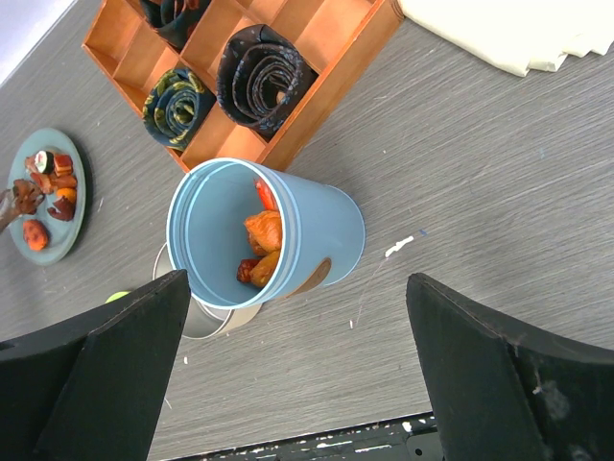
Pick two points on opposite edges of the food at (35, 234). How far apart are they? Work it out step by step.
Real size: about 5.1 cm
Edge pixels: (35, 220), (35, 251)
Apparent size = 251 - 220 = 31 px
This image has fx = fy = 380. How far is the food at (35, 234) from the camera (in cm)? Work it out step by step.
Distance from the camera = focal length * real size / apparent size = 380 * 5.1 / 31 = 62.5 cm
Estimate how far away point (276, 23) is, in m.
0.376
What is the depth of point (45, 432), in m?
0.070
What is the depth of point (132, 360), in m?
0.103
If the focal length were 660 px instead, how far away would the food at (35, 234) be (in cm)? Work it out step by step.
Distance from the camera = focal length * real size / apparent size = 660 * 5.1 / 31 = 108.6 cm
